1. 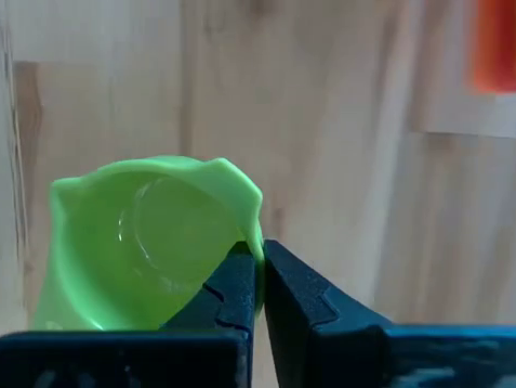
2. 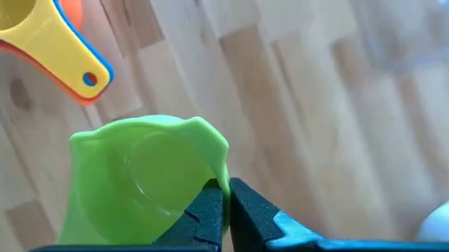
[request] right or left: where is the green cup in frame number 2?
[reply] Left
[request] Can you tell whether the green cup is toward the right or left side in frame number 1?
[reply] Left
